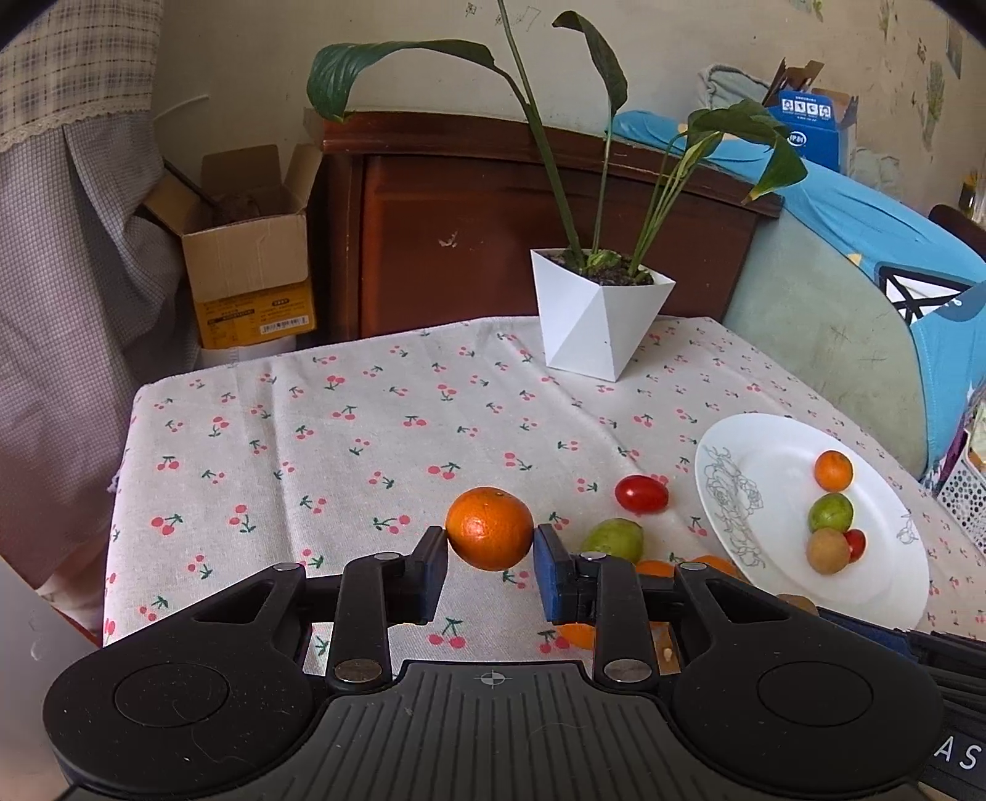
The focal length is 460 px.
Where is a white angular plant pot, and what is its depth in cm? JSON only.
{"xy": [593, 326], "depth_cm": 31.7}
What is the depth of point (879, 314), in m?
0.345
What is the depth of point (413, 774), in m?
0.041
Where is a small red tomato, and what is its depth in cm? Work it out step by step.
Position in the image: (638, 493)
Opposite edges: (641, 475), (641, 513)
Apparent size = 513 − 475 = 38 px
Real size ≈ 2.1 cm
Depth = focal length × real size / apparent size = 460 × 2.1 / 38 = 25.4 cm
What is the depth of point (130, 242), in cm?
26.4
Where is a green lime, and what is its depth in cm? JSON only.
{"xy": [833, 510], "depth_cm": 22.2}
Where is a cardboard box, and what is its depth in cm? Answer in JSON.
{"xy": [248, 271], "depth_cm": 37.1}
